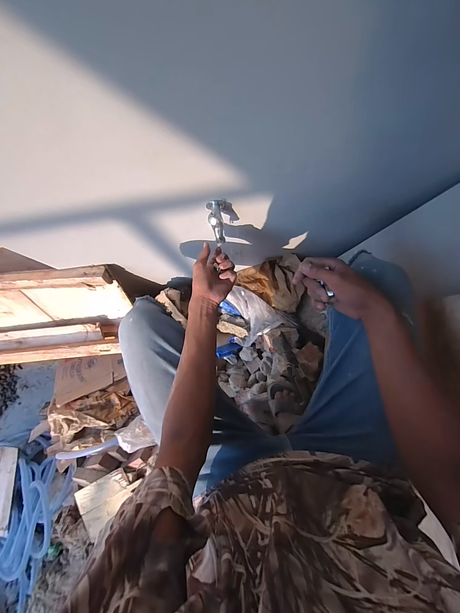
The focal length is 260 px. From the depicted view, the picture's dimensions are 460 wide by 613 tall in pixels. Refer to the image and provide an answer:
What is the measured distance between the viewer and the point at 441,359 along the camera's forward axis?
479mm

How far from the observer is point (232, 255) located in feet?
2.618

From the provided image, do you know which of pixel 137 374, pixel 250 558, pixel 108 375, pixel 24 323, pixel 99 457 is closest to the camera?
pixel 250 558

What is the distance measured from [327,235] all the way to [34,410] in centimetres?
146.8

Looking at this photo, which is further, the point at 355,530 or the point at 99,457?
the point at 99,457

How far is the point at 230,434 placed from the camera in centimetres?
45.5

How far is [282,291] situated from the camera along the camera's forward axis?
845 mm

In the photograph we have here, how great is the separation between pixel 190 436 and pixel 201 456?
0.038 metres

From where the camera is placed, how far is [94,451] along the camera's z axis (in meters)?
0.792

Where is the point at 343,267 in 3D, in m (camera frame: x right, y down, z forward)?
(0.170, -0.058, 0.394)

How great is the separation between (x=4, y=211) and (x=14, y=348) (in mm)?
640

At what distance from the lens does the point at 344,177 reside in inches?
24.86

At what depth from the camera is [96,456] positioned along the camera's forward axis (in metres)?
0.835

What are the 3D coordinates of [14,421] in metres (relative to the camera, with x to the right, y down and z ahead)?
(-1.036, 0.550, 1.230)

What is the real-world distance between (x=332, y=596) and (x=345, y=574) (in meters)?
0.062

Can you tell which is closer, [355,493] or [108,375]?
[355,493]

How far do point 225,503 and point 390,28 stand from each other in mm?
816

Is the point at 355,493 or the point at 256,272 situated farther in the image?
the point at 256,272

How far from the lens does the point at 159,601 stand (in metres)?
0.206

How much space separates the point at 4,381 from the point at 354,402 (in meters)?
1.525

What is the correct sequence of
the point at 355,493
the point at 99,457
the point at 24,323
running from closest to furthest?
1. the point at 355,493
2. the point at 99,457
3. the point at 24,323

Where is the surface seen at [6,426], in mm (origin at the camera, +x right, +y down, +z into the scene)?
(-1076, 577, 1233)

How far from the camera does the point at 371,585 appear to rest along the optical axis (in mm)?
244
